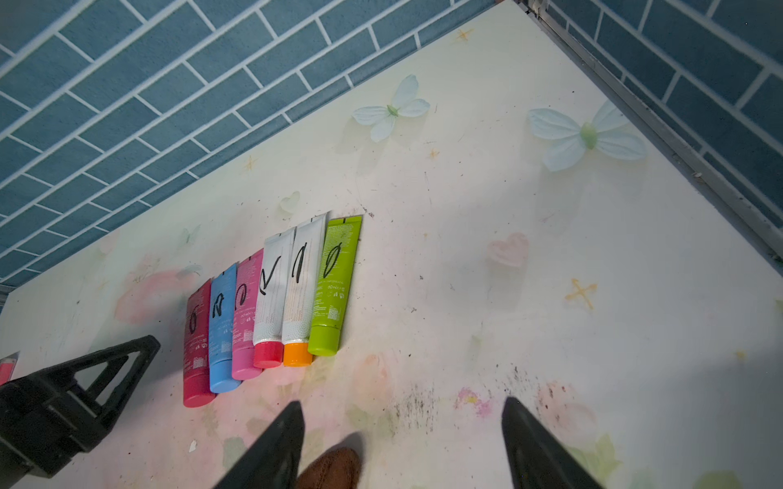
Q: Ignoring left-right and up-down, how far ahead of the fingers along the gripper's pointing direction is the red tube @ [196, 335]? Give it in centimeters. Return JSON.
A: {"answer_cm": 19.8}
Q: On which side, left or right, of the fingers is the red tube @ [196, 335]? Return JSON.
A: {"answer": "left"}
